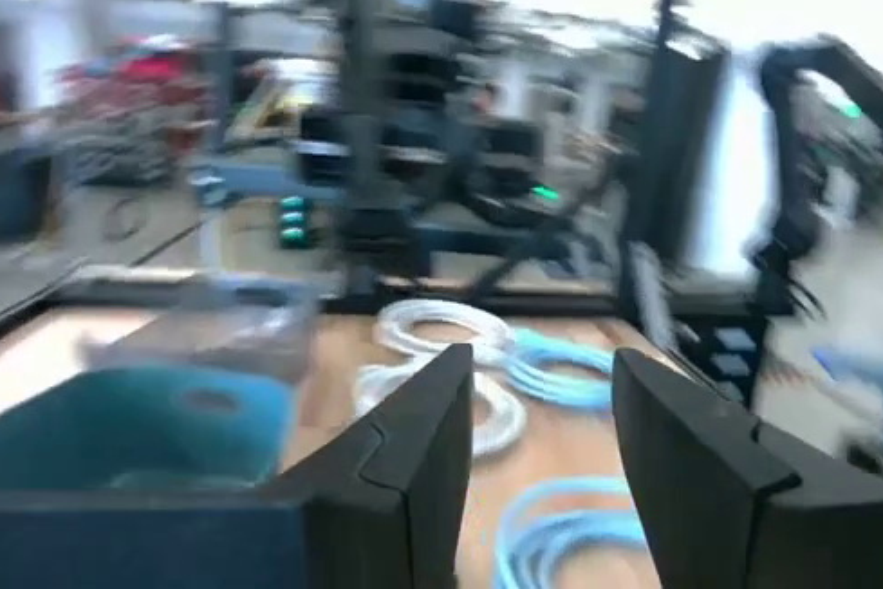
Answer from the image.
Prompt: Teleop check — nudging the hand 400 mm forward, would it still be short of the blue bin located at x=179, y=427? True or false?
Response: false

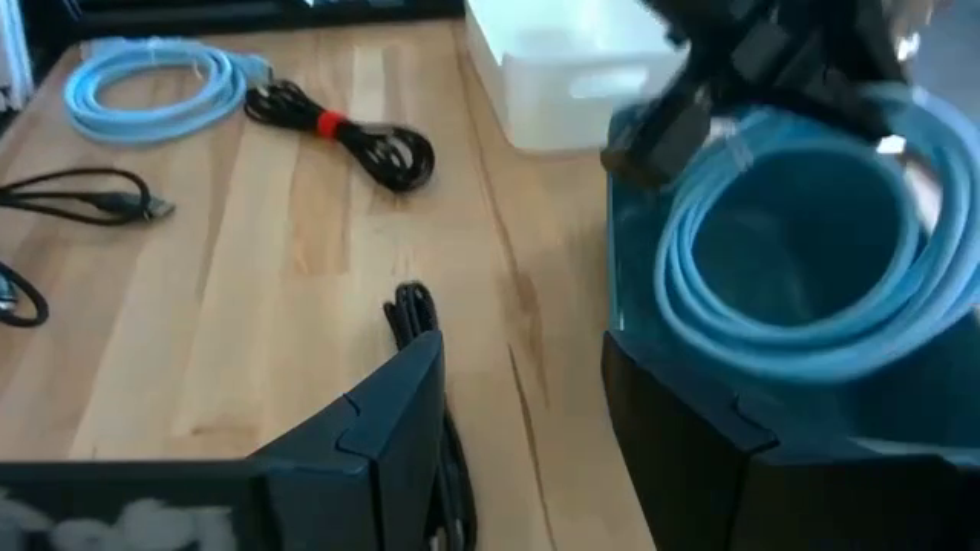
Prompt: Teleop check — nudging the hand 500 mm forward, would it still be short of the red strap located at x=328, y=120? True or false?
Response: false

